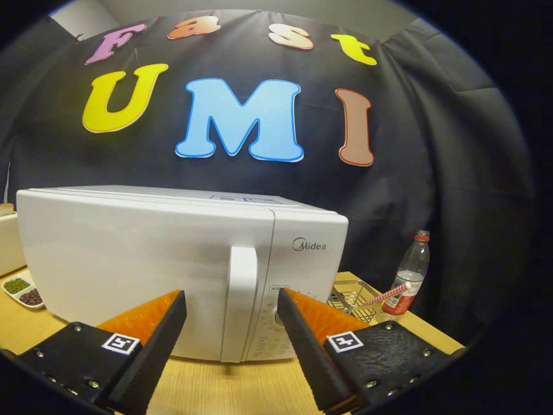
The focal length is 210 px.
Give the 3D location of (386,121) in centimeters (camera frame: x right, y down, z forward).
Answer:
(40.5, -33.7, 59.1)

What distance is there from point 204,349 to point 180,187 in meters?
0.422

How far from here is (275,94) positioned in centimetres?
49.9

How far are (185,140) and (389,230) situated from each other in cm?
67.8

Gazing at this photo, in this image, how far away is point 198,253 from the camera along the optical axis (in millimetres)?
148

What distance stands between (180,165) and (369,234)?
58.7cm

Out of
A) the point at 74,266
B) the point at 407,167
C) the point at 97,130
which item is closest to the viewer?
the point at 74,266

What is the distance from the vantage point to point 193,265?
0.487ft

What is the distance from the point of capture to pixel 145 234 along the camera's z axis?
136 millimetres

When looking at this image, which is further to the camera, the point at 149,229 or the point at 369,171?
the point at 369,171

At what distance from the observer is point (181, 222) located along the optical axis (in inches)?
5.59

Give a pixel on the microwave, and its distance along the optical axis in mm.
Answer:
(153, 253), 139 mm

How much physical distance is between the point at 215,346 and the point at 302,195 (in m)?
0.443

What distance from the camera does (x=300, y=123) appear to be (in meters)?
0.519

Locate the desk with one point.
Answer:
(216,395)

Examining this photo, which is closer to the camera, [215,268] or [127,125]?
[215,268]

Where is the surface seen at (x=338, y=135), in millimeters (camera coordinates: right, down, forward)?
(188, -236, 550)

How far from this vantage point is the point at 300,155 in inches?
20.59

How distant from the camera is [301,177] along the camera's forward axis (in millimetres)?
532
